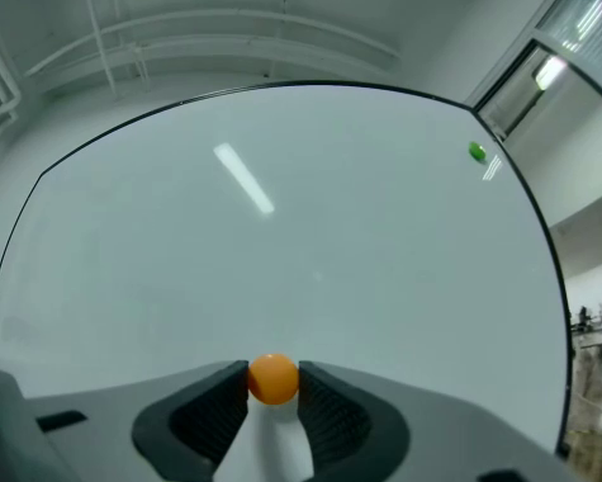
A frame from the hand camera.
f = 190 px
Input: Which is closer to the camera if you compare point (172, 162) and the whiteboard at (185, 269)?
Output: The whiteboard at (185, 269).
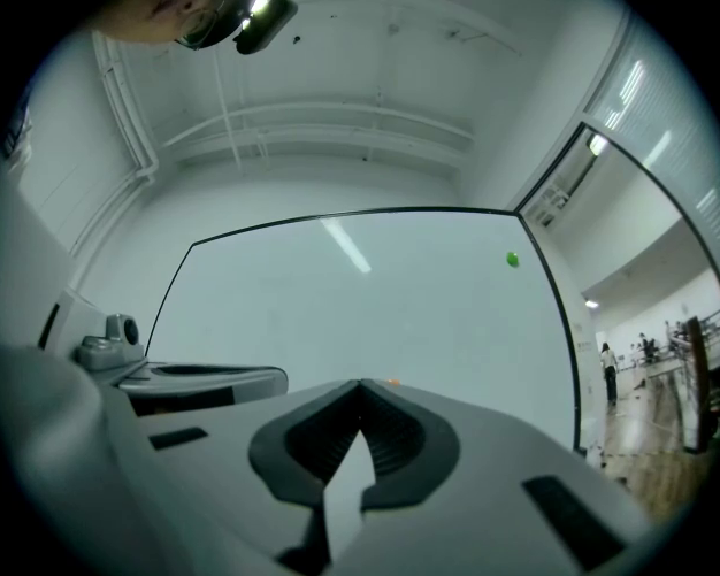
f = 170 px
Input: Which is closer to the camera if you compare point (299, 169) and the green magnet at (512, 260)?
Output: The green magnet at (512, 260).
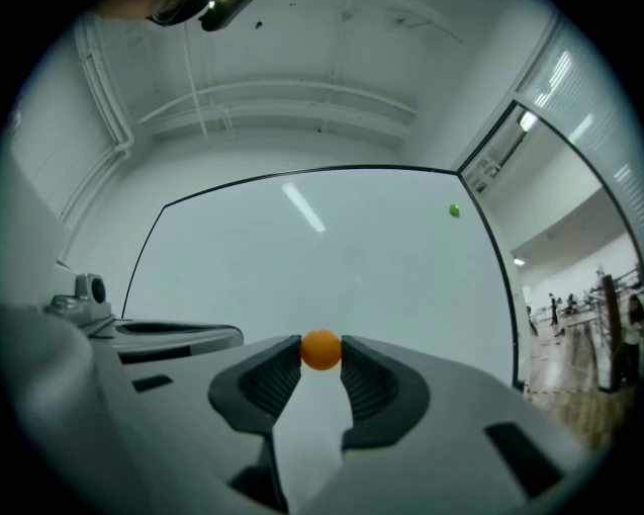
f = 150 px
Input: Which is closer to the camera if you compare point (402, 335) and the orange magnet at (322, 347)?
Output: The orange magnet at (322, 347).
